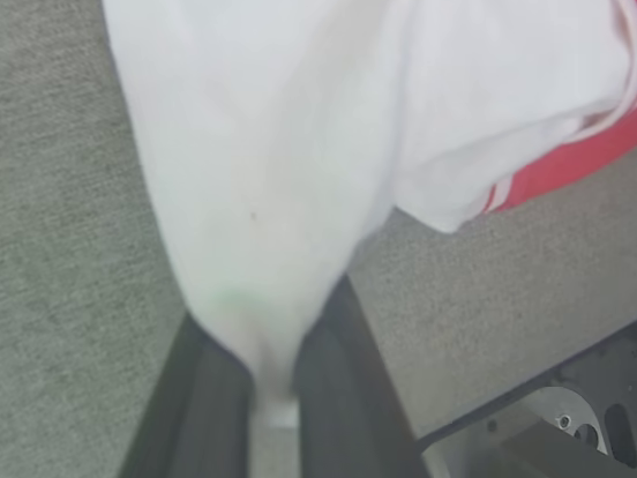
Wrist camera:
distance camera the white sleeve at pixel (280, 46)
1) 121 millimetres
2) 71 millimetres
1) 121 millimetres
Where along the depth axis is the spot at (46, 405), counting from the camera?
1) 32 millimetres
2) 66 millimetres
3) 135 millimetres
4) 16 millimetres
3) 135 millimetres
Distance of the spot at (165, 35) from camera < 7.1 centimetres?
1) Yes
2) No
2) No
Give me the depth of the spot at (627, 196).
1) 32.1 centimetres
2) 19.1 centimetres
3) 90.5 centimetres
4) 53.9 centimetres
2) 19.1 centimetres
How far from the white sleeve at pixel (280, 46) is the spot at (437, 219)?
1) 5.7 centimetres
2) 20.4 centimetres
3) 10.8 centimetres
1) 5.7 centimetres
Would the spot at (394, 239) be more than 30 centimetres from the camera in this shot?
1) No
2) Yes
1) No
